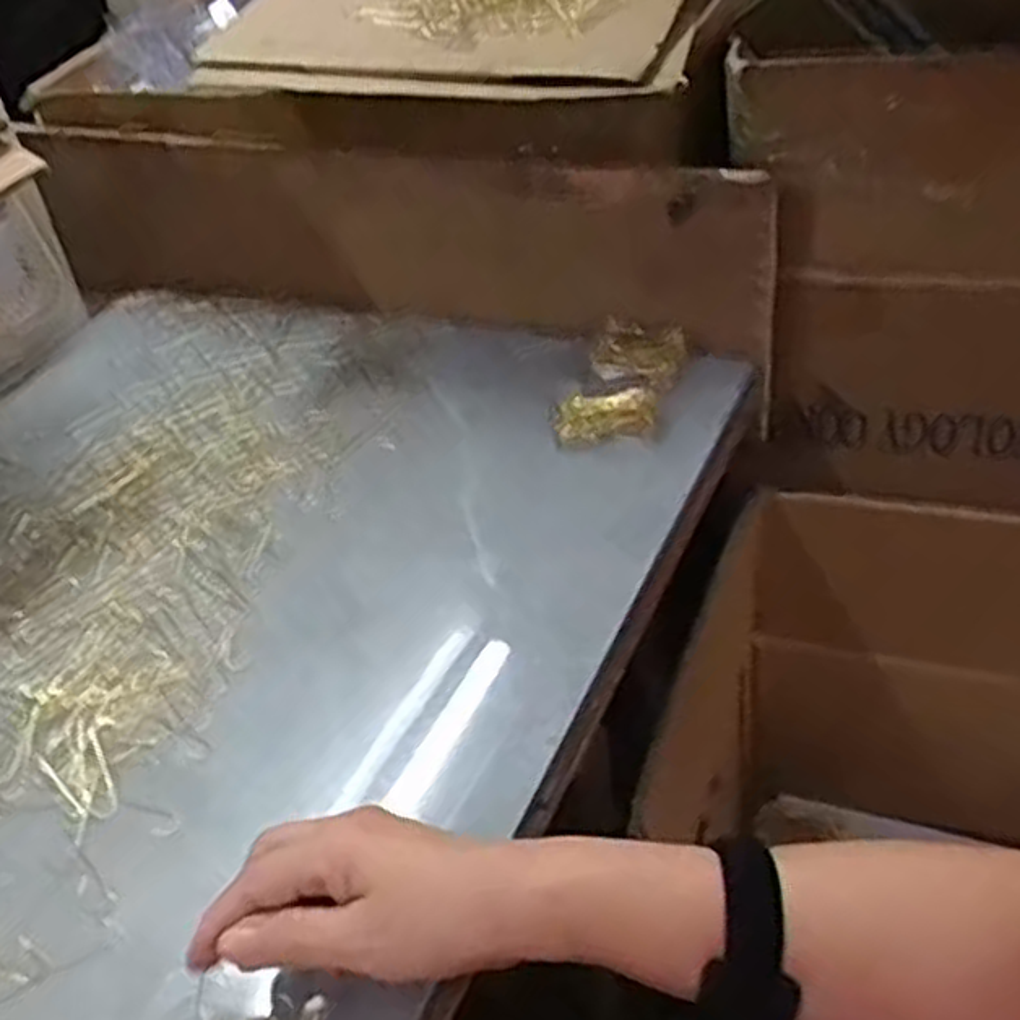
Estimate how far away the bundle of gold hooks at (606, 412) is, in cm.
74.2
